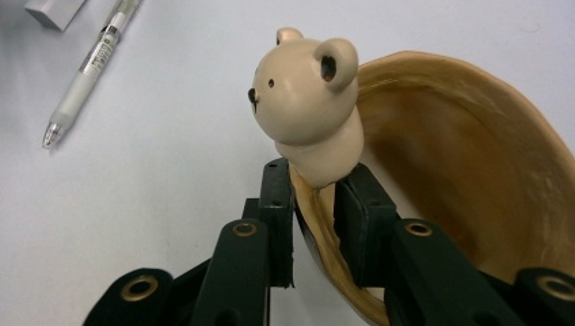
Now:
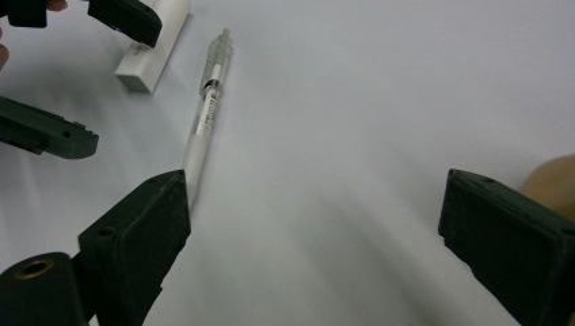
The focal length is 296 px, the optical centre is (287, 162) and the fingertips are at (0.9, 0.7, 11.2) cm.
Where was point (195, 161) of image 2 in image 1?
[76, 96]
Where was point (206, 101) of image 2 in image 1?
[99, 44]
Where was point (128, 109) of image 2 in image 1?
[42, 43]
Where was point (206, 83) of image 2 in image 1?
[103, 28]
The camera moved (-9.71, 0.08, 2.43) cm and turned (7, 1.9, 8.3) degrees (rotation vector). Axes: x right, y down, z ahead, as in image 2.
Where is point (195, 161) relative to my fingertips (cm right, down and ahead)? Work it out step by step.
Same point in image 1: (76, 96)
Lens distortion: small
Corrected for the turn = (76, 96) rotated by (-7, -1.9, -8.3) degrees = (59, 164)
Disparity in x = 59 − 195 = -136 px
Pixels from centre = 59 − 287 = -228 px
Depth = (focal length × move right − pixels from centre × move ahead) ÷ disparity = (296 × (-9.71) − (-228) × 2.43) ÷ (-136) = (-2874.16 − (-554.04)) ÷ (-136) = -2320.12 ÷ (-136) = 17.1 cm
Right of the camera = (x − centre x) × depth ÷ focal length = (195 − 287) × 17.1 ÷ 296 = -5.3 cm
Down from the camera = (y − centre y) × depth ÷ focal length = (161 − 162) × 17.1 ÷ 296 = -0.1 cm
Offset = (right, down, depth) − fingertips = (-5.3, -0.1, 17.1) − (0.9, 0.7, 11.2) = (-6.2, -0.8, 5.9) cm
Between the fingers? no
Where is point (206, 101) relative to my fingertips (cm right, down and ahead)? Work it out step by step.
Same point in image 1: (99, 44)
Lens distortion: small
Corrected for the turn = (99, 44) rotated by (-7, -1.9, -8.3) degrees = (79, 110)
Disparity in x = 79 − 206 = -127 px
Pixels from centre = 79 − 287 = -208 px
Depth = (focal length × move right − pixels from centre × move ahead) ÷ disparity = (296 × (-9.71) − (-208) × 2.43) ÷ (-127) = (-2874.16 − (-505.44)) ÷ (-127) = -2368.72 ÷ (-127) = 18.7 cm
Right of the camera = (x − centre x) × depth ÷ focal length = (206 − 287) × 18.7 ÷ 296 = -5.1 cm
Down from the camera = (y − centre y) × depth ÷ focal length = (101 − 162) × 18.7 ÷ 296 = -3.9 cm
Offset = (right, down, depth) − fingertips = (-5.1, -3.9, 18.7) − (0.9, 0.7, 11.2) = (-6.0, -4.6, 7.5) cm
Between the fingers? no
